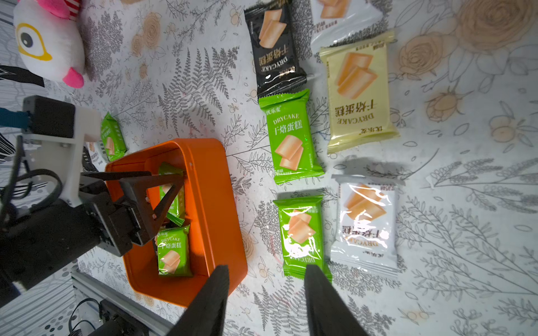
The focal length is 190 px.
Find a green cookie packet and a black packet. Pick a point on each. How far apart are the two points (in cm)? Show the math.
Green cookie packet: at (296, 165), depth ≈ 18.3 cm
Black packet: at (281, 75), depth ≈ 17.6 cm
Difference across the image ≈ 8.0 cm
Depth difference = 18.3 − 17.6 = 0.7 cm
Distance = √(difference across the image² + depth difference²) = √(8.0² + 0.7²) = 8.0 cm
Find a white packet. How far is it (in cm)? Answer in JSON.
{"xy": [342, 18], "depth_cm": 14.6}
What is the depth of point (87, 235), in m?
0.190
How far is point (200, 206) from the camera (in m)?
0.193
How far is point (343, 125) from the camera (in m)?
0.158
